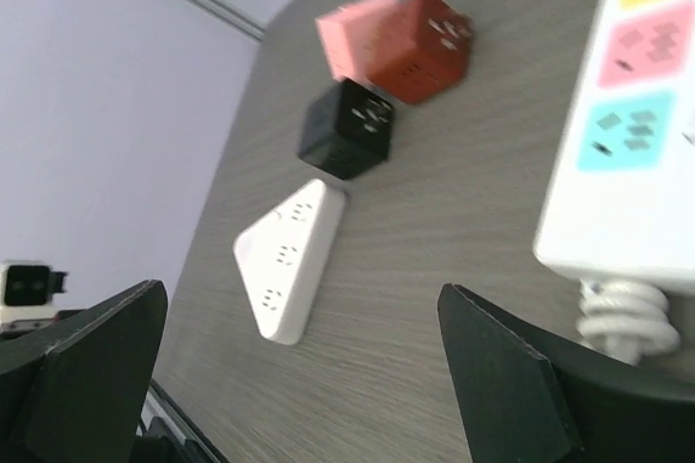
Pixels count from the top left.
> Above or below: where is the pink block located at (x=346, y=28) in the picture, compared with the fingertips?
above
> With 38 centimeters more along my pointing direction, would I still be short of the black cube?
nope
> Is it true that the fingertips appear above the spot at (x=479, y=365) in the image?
yep
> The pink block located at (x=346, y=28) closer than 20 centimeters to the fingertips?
nope
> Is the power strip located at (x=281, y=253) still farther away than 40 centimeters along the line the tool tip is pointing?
nope
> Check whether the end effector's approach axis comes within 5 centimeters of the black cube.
nope
